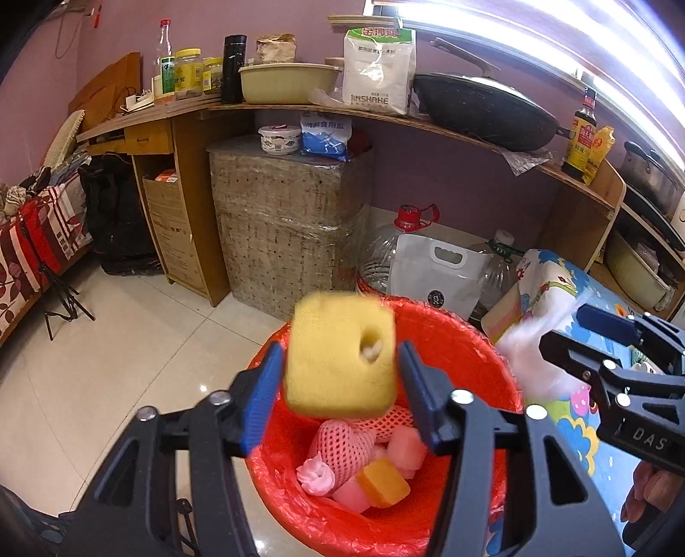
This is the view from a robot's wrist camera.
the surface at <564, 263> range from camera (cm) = 41
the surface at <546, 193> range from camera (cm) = 60
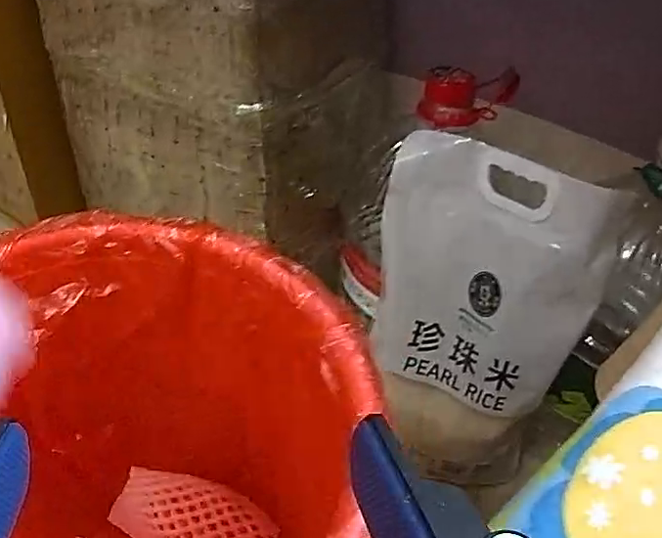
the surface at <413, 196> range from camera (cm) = 63
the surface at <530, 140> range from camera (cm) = 71
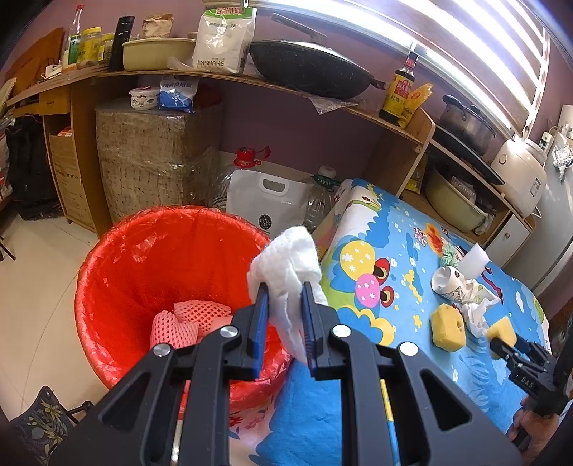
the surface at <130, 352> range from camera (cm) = 23
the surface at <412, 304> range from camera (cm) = 27
